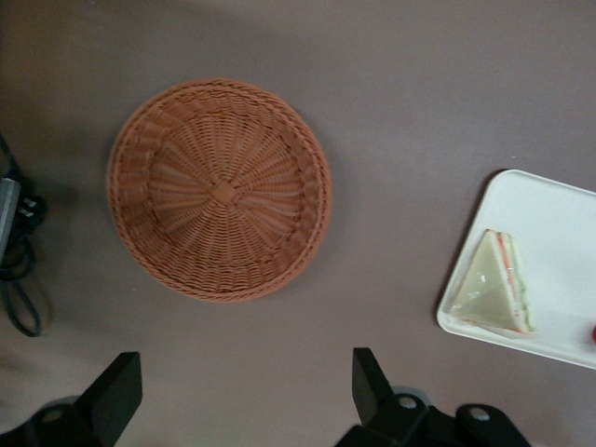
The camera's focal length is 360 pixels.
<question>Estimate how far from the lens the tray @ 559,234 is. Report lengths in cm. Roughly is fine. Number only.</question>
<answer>54</answer>
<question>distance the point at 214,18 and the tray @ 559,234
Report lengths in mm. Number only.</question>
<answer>580</answer>
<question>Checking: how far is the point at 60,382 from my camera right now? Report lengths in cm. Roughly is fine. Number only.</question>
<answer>60</answer>
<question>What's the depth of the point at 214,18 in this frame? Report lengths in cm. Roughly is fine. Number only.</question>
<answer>47</answer>
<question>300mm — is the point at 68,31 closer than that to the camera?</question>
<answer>no</answer>
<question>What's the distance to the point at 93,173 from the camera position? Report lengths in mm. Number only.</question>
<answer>516</answer>
